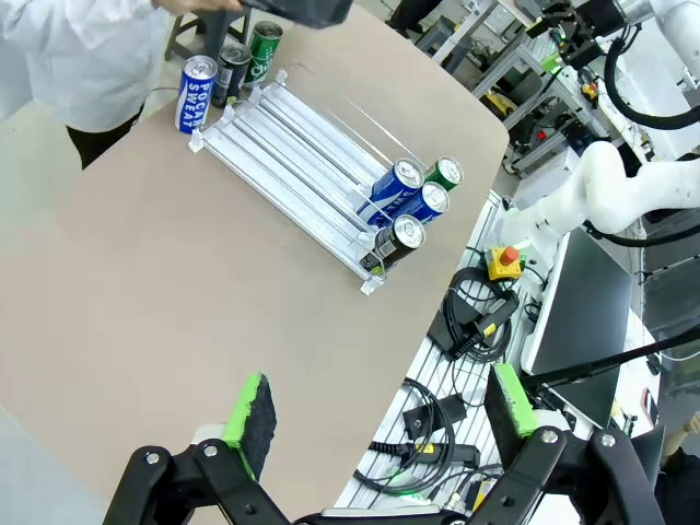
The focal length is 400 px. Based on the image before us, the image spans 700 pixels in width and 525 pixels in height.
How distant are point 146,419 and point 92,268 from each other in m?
0.214

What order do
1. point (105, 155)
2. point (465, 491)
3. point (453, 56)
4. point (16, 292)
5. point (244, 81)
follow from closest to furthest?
point (16, 292), point (105, 155), point (244, 81), point (465, 491), point (453, 56)

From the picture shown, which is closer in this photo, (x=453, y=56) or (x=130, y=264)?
(x=130, y=264)

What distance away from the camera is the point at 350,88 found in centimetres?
78.9

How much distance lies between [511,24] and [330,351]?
3.764 m

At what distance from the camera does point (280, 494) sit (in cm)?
47.2

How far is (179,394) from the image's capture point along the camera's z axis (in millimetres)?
463

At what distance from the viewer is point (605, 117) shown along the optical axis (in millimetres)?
1872

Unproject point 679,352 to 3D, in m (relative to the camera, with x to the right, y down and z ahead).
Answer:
(2.408, 0.621, 2.119)

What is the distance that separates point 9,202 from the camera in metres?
1.129

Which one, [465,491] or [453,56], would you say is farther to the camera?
[453,56]

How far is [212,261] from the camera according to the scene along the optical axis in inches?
21.32

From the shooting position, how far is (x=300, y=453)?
50.4cm

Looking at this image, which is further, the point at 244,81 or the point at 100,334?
the point at 244,81

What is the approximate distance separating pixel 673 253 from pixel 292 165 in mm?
3652

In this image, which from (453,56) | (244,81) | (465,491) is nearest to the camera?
(244,81)

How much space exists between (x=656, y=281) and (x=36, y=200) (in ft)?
13.913

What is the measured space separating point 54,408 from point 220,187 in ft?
1.327

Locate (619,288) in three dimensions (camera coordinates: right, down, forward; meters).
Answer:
(0.885, 0.067, 1.089)

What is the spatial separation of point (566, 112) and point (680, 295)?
71.38 inches

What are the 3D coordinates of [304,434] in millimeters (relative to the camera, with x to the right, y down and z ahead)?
(-63, 232, 516)

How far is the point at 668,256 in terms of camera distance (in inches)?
107.99

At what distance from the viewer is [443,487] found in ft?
2.244
